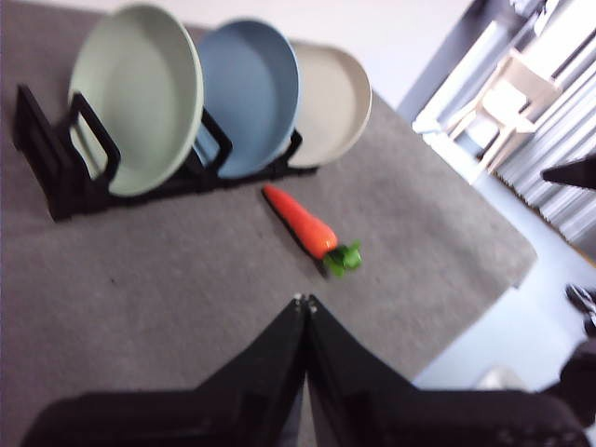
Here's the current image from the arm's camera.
<question>Is the separation between point (210,125) and the camera under 900 mm?</question>
<answer>Yes.</answer>
<question>Is the separation between point (424,424) and the camera under 100 mm?</question>
<answer>Yes.</answer>
<question>Is the separation between the rack at (212,171) and the camera under 800 mm?</question>
<answer>Yes.</answer>
<question>Is the separation between point (6,368) and the camera under 700 mm?</question>
<answer>Yes.</answer>
<question>Is the separation between point (412,58) and the camera under 900 mm?</question>
<answer>No.</answer>
<question>Is the separation between point (262,60) and the camera under 740 mm?</question>
<answer>Yes.</answer>
<question>Calculate the distance from point (143,297) to the rack at (212,171).</question>
<answer>191 mm.</answer>
